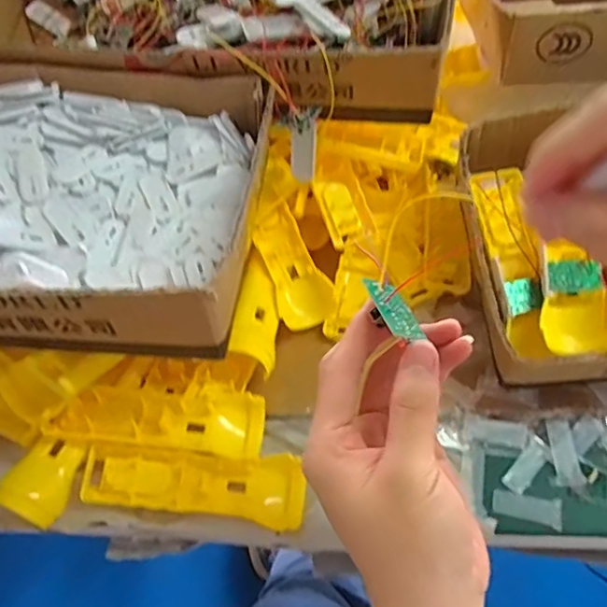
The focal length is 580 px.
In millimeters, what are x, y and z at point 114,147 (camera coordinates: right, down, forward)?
(-149, -123, 455)

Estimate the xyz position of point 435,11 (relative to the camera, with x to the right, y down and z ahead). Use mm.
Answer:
(109, -242, 480)

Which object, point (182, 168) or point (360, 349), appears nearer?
point (360, 349)

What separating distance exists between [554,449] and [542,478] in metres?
0.024

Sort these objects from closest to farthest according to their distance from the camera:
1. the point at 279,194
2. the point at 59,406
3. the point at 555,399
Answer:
the point at 59,406 → the point at 555,399 → the point at 279,194

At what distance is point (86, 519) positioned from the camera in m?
0.431

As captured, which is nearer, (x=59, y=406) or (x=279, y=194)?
(x=59, y=406)

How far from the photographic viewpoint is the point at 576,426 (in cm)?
45.0

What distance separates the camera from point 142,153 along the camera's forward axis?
1.498 ft

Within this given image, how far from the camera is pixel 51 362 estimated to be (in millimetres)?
403

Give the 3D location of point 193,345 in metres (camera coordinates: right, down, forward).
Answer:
(-0.070, 0.027, 0.371)

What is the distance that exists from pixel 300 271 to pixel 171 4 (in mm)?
275

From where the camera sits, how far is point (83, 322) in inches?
14.12

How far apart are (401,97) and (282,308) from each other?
200 mm

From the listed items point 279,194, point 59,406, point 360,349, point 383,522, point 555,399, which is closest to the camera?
point 383,522

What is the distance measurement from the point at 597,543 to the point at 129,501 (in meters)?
0.340

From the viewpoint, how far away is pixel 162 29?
516 mm

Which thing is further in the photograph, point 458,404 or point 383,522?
point 458,404

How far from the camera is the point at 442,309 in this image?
0.527m

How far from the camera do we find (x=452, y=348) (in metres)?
0.272

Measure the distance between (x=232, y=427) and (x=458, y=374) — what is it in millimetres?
190

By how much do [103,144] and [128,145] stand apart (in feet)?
0.062

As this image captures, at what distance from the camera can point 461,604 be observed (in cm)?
24.0
